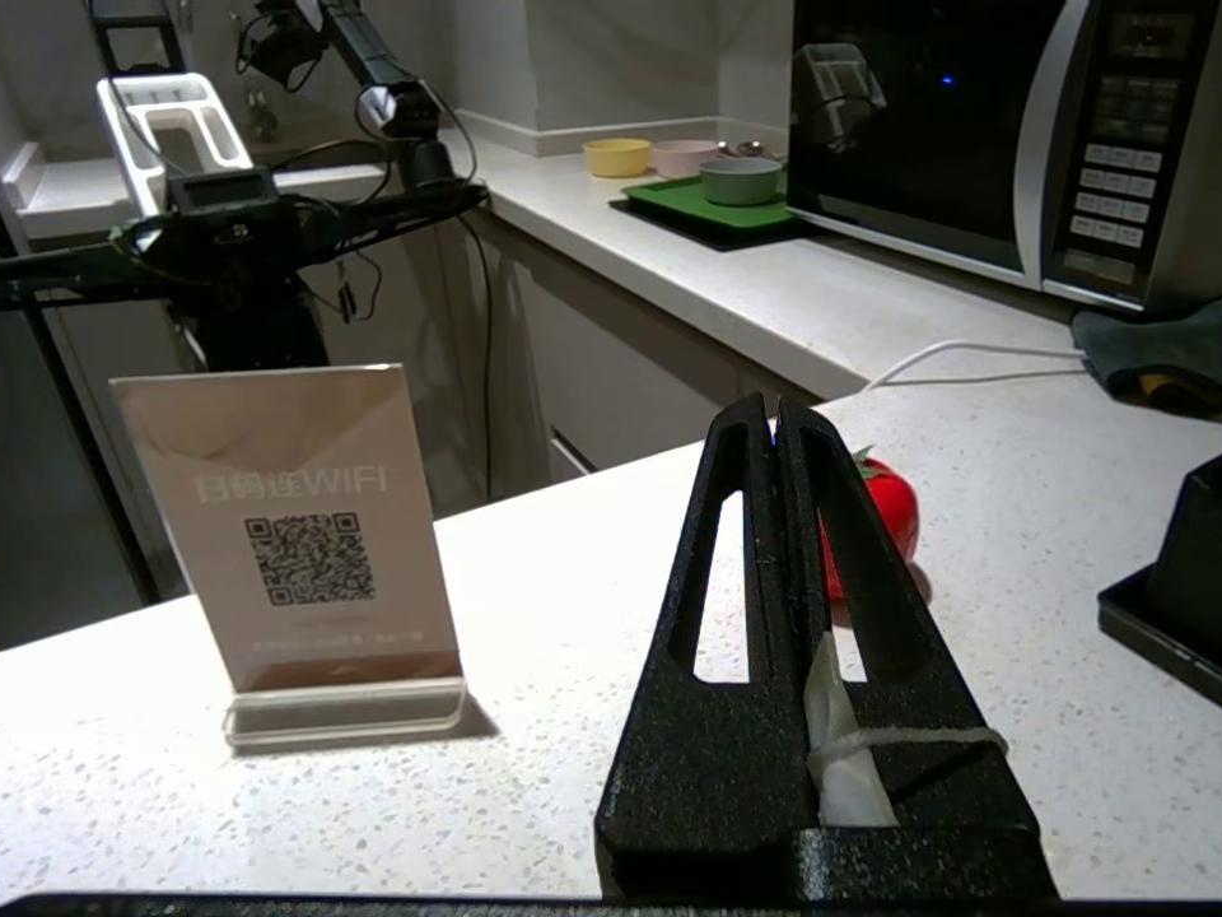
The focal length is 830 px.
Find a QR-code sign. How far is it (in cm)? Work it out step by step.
Position in the image: (306, 545)
Edge pixels: (257, 563), (365, 555)
Size in the image = sqrt((365 - 257)^2 + (563 - 555)^2) = 108 px
Real size: about 4.2 cm
Depth = focal length * real size / size in the image = 830 * 4.2 / 108 = 32.3 cm
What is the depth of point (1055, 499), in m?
0.490
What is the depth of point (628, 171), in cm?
130.3
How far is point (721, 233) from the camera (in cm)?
98.7
